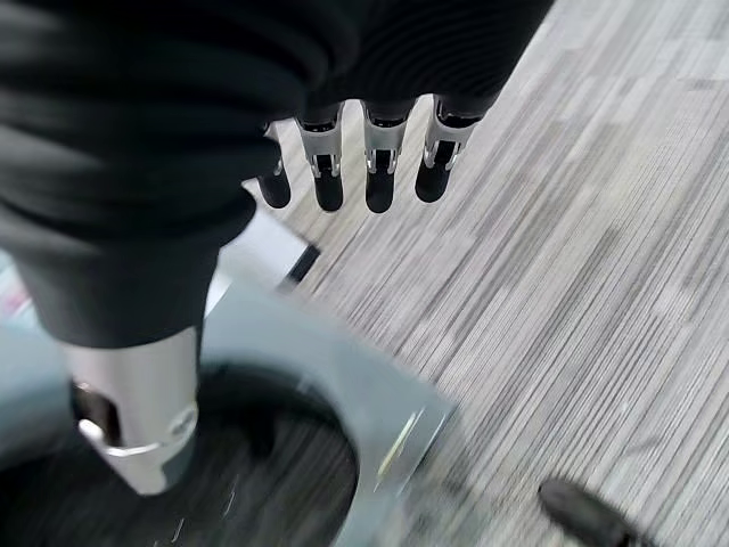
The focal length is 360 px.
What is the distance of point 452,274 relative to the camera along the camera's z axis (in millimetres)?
778

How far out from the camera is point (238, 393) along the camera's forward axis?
0.287 meters

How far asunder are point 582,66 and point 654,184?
38.0cm

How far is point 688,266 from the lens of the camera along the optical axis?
1.871 feet

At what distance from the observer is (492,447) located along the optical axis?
1.970 feet

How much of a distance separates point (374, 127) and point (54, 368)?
20.1cm

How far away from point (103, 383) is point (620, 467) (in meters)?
0.667

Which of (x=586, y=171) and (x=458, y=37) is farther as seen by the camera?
(x=586, y=171)

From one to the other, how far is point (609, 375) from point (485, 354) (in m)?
0.186

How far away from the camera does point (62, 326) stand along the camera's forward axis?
6.0 cm

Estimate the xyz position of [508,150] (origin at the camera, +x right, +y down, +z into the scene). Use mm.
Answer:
(376, -325, 840)

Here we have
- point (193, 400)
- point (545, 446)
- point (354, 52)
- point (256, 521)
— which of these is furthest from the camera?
point (545, 446)

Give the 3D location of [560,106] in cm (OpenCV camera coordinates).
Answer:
(48.9, -42.1, 82.4)

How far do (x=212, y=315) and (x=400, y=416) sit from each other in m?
0.364

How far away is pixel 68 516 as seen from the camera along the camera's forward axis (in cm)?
22.0

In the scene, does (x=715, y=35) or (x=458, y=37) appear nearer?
(x=458, y=37)

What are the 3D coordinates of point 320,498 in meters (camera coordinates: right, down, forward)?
(-0.031, 0.245, 0.426)

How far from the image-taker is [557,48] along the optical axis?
888 millimetres

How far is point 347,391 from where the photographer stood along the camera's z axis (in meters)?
0.394

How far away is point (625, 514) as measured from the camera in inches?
19.35

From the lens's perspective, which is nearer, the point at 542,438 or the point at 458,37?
the point at 458,37

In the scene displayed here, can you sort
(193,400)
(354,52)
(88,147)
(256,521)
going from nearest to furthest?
1. (88,147)
2. (354,52)
3. (193,400)
4. (256,521)

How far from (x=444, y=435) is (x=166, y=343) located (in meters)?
0.663
